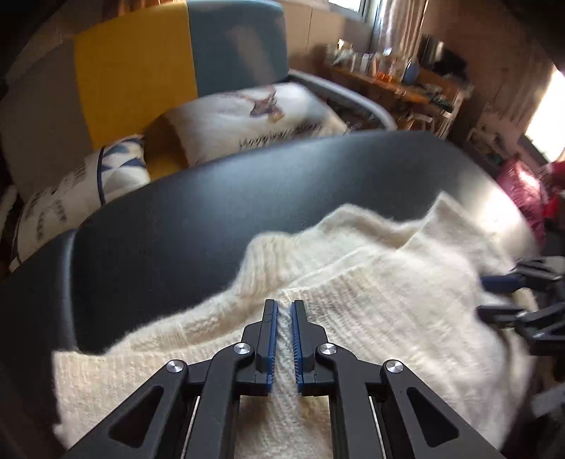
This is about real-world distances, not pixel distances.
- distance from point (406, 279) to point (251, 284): 11cm
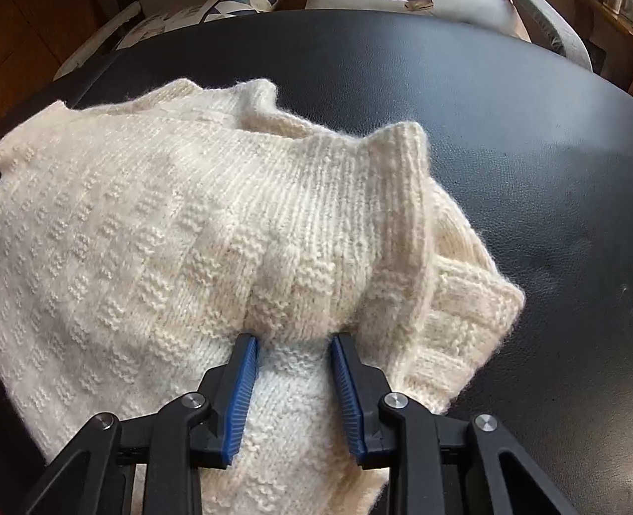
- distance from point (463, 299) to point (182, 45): 43cm
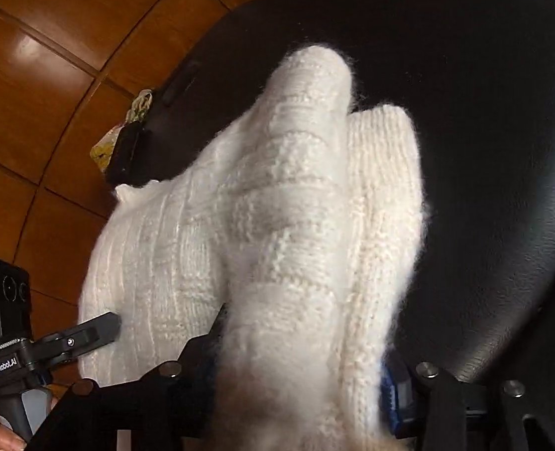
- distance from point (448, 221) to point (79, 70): 93cm
